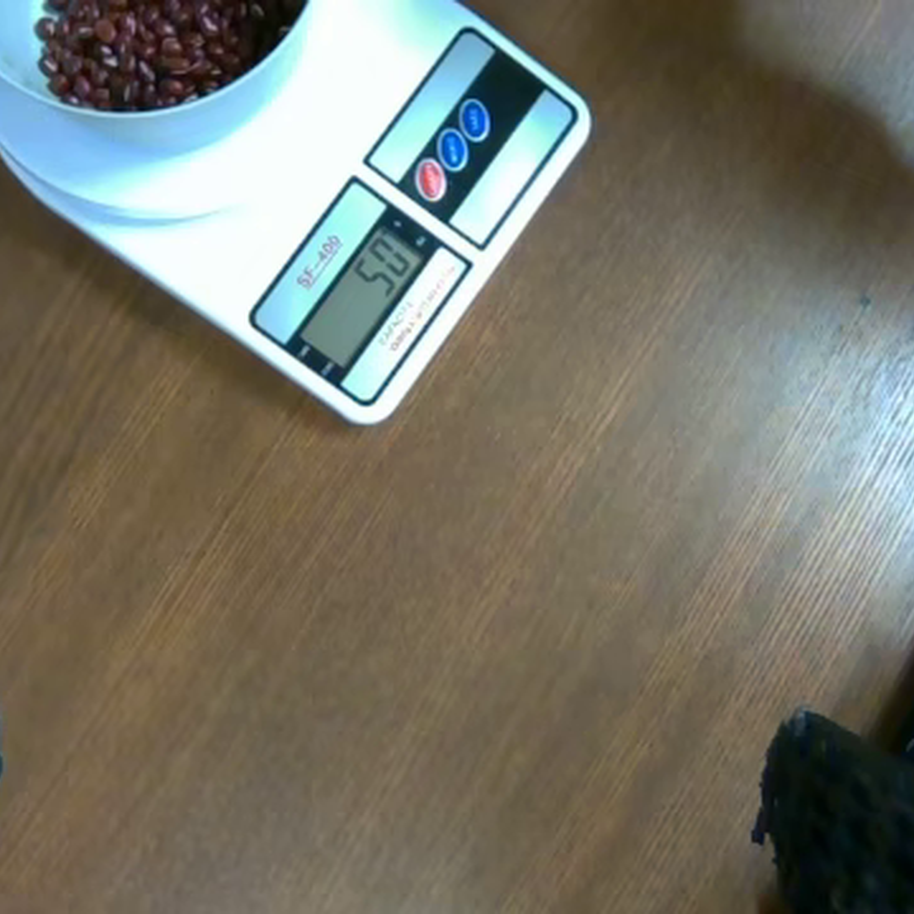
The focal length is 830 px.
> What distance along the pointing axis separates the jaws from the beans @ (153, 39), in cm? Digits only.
23.7
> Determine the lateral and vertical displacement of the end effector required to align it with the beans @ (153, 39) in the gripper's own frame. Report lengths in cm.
left by 8.1; up by 7.8
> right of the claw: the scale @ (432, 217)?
yep
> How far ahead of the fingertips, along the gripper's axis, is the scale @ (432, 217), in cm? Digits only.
24.6
